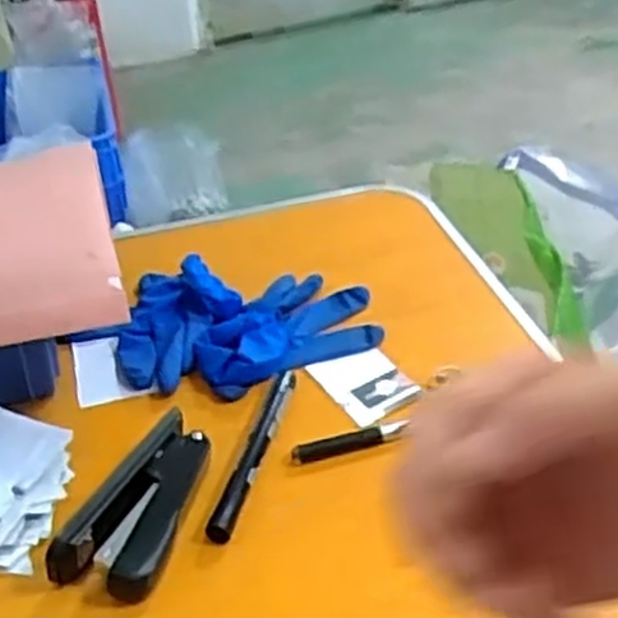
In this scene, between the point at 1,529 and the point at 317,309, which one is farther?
the point at 317,309

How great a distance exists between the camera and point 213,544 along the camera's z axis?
1.837 feet

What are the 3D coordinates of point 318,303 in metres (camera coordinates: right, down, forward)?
(0.007, -0.004, 0.738)

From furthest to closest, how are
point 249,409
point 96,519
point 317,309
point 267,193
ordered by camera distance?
point 267,193
point 317,309
point 249,409
point 96,519

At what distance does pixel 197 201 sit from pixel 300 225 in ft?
4.54

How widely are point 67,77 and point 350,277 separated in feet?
5.27

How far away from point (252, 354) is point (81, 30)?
1.85 m

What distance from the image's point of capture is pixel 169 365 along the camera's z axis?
0.67 m

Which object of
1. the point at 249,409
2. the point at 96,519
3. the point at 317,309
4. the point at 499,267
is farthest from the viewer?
the point at 499,267

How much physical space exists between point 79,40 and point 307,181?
0.65 meters

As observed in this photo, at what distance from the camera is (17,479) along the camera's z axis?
578 mm

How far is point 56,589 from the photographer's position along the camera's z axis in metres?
0.53

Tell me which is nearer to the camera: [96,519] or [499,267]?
[96,519]

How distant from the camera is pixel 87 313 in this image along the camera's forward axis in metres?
0.60

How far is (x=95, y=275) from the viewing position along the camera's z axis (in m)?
0.61

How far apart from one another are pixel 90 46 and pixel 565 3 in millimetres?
1317

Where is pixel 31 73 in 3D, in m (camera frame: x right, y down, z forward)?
(-0.627, -0.532, 2.121)

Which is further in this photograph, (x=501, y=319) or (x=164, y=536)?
(x=501, y=319)

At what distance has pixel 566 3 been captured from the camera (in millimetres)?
2690

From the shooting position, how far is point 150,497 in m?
0.56

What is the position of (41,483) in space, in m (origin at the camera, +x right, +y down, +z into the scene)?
(-0.169, 0.110, 0.589)

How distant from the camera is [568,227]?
1.20 m

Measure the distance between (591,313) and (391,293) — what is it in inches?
14.42
